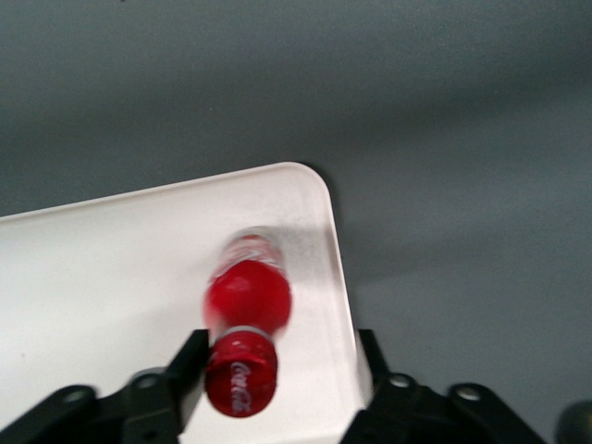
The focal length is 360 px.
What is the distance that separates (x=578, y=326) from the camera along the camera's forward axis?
1.041ft

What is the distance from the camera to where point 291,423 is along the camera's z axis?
33.2 cm

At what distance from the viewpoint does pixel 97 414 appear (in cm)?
9.8

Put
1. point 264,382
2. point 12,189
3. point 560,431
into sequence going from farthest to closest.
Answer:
point 560,431 → point 12,189 → point 264,382

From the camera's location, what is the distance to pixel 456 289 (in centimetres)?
31.3

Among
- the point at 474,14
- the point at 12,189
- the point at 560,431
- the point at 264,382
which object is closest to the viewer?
the point at 264,382

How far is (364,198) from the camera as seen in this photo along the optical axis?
302 millimetres

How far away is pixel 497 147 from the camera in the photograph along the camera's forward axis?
0.29 m

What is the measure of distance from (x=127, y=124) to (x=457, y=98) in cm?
27.2

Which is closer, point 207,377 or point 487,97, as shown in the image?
point 207,377

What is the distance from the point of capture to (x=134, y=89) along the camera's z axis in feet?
0.95

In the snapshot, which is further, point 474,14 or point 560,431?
point 560,431

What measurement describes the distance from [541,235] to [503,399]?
157mm

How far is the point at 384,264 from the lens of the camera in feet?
1.02

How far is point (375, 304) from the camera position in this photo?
0.32 metres

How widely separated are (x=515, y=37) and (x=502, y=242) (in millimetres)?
168

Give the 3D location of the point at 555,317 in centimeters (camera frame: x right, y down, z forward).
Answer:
(22.9, 8.6, 31.7)

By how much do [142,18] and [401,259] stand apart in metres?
0.29

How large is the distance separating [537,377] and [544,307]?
6.8 cm

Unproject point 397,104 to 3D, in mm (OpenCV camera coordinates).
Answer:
(79, -96, 290)

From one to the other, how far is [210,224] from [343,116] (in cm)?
14.4

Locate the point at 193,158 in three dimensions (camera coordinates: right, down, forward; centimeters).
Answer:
(-8.9, -5.3, 29.7)

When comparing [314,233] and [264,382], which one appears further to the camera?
[314,233]
